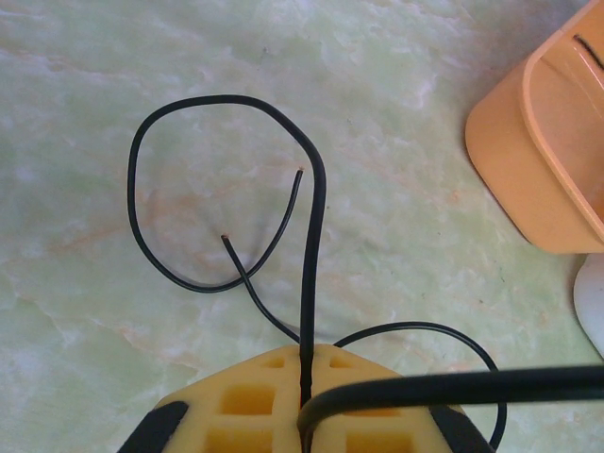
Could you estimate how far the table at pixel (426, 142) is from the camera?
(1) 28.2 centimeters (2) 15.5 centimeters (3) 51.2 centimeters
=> (1) 28.2 centimeters
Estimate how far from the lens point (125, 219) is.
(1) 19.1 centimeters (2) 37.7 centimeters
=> (1) 19.1 centimeters
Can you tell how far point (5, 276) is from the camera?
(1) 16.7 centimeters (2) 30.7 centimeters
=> (1) 16.7 centimeters
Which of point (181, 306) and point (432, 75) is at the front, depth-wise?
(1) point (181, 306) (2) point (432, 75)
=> (1) point (181, 306)
